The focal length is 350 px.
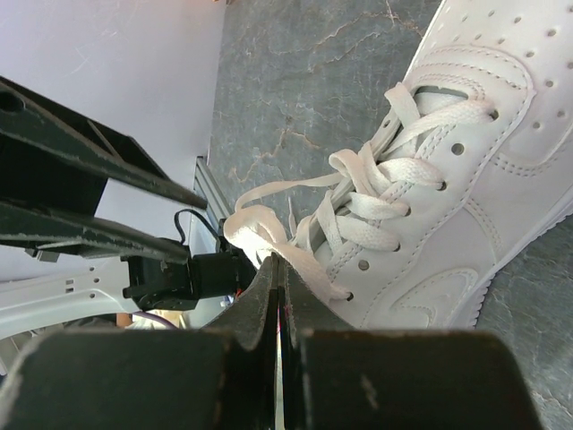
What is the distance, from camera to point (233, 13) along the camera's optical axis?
0.512m

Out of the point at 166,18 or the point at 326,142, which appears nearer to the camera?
the point at 326,142

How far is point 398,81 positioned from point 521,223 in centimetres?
14.1

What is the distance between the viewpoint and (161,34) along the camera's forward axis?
1.896ft

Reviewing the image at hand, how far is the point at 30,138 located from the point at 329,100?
231 mm

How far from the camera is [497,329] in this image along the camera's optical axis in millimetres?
181

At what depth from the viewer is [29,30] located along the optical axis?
50.7cm

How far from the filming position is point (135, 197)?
0.718 metres

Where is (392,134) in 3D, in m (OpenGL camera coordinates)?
(0.043, 0.032, -0.139)

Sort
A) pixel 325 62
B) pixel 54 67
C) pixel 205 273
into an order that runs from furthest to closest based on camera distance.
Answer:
1. pixel 54 67
2. pixel 205 273
3. pixel 325 62

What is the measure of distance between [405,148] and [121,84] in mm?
601

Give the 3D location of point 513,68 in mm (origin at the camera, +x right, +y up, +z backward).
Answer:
(72, 46, -108)

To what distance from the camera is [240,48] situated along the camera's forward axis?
491 mm

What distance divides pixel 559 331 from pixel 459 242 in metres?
0.082

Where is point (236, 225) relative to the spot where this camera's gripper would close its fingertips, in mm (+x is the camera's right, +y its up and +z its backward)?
(-19, 16, -7)

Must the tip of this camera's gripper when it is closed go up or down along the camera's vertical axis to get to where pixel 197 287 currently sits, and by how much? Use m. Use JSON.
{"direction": "down", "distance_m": 0.073}

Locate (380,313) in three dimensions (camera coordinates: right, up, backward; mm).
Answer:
(36, -37, -130)

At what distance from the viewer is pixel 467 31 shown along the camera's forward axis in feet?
0.408

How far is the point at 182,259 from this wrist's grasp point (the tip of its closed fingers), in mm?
44

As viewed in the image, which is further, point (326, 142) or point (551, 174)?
point (326, 142)

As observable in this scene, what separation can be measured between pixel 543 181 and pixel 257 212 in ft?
0.353

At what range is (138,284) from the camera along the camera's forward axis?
16.47 inches

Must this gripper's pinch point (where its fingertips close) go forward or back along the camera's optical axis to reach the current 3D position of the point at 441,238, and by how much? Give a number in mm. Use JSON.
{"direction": "back", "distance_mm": 27}

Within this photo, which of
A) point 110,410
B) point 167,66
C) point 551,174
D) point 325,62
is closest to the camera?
point 110,410

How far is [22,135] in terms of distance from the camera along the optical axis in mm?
132

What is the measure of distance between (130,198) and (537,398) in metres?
0.712

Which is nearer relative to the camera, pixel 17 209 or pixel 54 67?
pixel 17 209
